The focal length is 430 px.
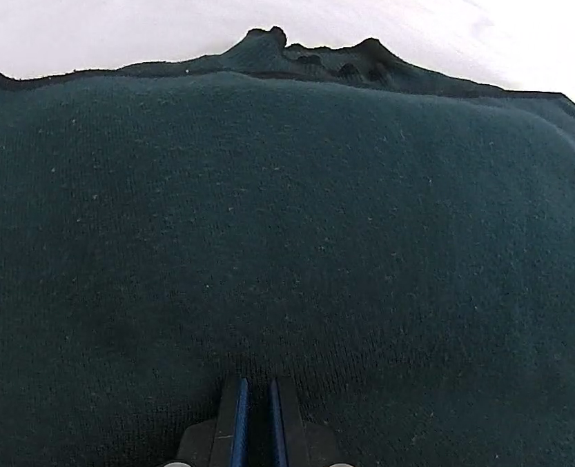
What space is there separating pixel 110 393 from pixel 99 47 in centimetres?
28.3

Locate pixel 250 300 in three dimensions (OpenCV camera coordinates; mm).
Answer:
(-11, 20, 129)

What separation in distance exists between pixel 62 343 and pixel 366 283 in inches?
3.86

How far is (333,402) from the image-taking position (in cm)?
11.6

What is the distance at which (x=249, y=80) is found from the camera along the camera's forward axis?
194 mm

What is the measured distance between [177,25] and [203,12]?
0.048 m

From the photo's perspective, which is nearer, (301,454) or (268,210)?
(301,454)

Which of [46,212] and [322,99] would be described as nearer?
[46,212]

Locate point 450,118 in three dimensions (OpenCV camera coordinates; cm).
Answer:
(8.8, -6.4, 21.4)

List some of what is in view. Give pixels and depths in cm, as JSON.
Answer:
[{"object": "dark green knitted garment", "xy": [241, 225], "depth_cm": 14.3}, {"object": "pale lilac bed sheet", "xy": [103, 5], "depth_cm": 36.0}]

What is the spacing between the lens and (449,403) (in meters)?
0.121

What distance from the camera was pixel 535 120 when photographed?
0.244 meters

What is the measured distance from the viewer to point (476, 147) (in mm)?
202

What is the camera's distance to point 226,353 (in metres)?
0.118

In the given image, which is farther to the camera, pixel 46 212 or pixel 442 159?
pixel 442 159

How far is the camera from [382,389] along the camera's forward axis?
0.397 ft

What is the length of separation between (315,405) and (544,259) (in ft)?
0.417

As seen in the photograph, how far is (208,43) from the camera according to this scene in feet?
1.044
